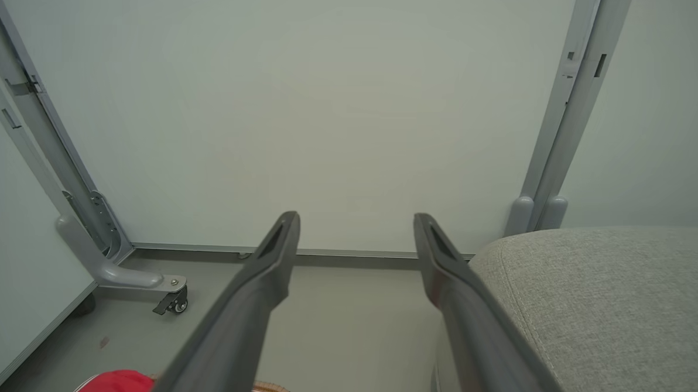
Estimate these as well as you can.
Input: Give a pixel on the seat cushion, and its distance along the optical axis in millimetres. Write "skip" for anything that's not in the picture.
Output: column 616, row 303, 224 millimeters
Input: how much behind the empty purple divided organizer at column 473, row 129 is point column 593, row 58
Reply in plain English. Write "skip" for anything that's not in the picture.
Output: skip
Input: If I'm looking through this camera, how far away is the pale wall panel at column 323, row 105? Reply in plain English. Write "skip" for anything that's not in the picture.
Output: That's 511 millimeters.
